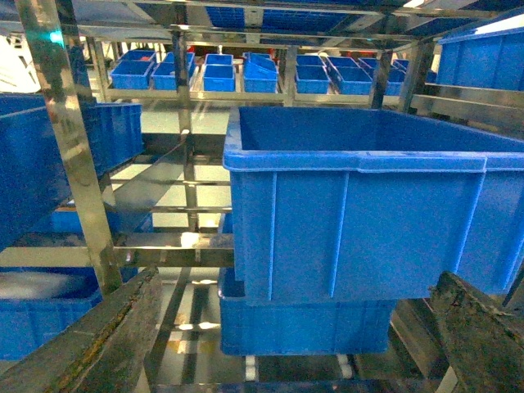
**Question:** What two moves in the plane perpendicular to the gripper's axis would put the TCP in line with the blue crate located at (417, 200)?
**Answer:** 5.3 in right, 3.4 in down

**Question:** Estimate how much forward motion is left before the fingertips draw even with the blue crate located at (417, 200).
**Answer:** 7.9 in

